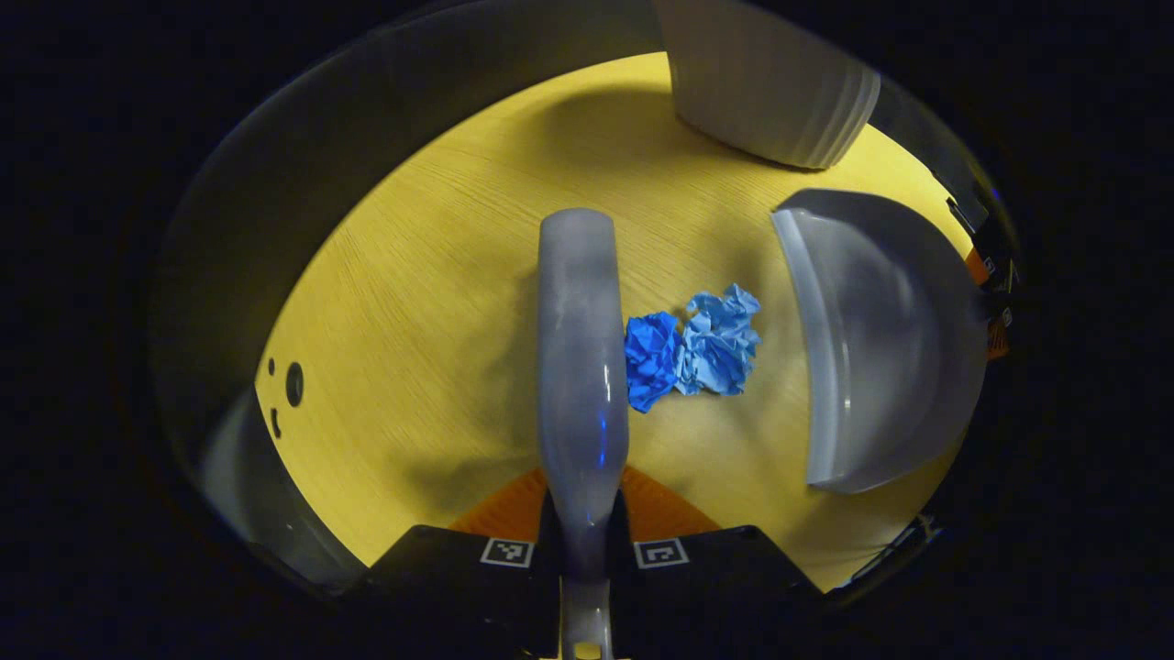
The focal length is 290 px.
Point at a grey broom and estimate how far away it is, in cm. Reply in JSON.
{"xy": [581, 348], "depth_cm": 11.0}
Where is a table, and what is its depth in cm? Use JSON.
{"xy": [431, 302], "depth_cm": 19.2}
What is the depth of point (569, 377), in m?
0.106
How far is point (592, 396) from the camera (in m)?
0.105
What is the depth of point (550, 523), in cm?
8.5
